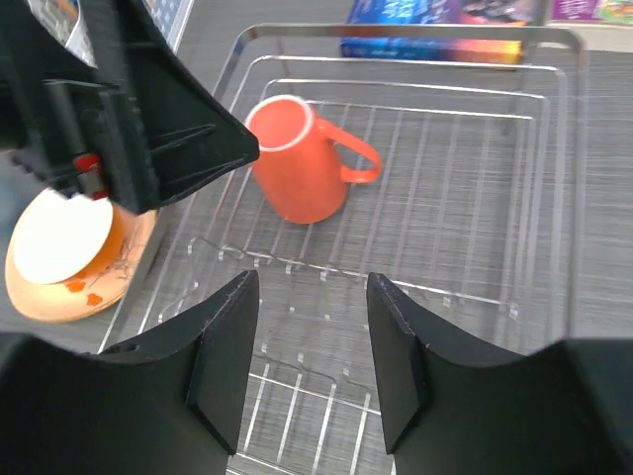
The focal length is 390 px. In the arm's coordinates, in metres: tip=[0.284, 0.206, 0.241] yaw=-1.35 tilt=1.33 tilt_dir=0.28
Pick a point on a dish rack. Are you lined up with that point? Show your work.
Dish rack: pixel (469, 218)
Spot straight below the gripper: (375, 364)
Offset right in the picture ~ 0.098 m
Offset up in the picture ~ 0.133 m
Picture right, in the arm's axes = (cos(yaw), sin(yaw)) = (cos(-1.35), sin(-1.35)) = (0.219, -0.976)
Picture up, in the arm's axes = (-sin(yaw), cos(yaw)) = (0.976, 0.219)
Move = offset right * picture right + offset up * picture up = 0.098 * (0.219, -0.976) + 0.133 * (0.976, 0.219) = (0.151, -0.067) m
New position = tip + move = (0.284, 0.206) + (0.151, -0.067) = (0.435, 0.139) m
Distance to move = sqrt(0.151**2 + (-0.067)**2) = 0.165 m
Lined up (within 0.02 m)? 0.165 >= 0.02, so no
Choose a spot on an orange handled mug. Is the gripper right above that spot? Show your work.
Orange handled mug: pixel (302, 175)
Spot straight below the gripper: (375, 364)
Offset right in the picture ~ -0.040 m
Offset up in the picture ~ 0.135 m
Picture right, in the arm's axes = (cos(yaw), sin(yaw)) = (cos(-1.35), sin(-1.35)) = (0.219, -0.976)
Picture up, in the arm's axes = (-sin(yaw), cos(yaw)) = (0.976, 0.219)
Move = offset right * picture right + offset up * picture up = -0.040 * (0.219, -0.976) + 0.135 * (0.976, 0.219) = (0.123, 0.069) m
New position = tip + move = (0.284, 0.206) + (0.123, 0.069) = (0.407, 0.275) m
Distance to move = sqrt(0.123**2 + 0.069**2) = 0.141 m
Lined up (within 0.02 m)? 0.141 >= 0.02, so no
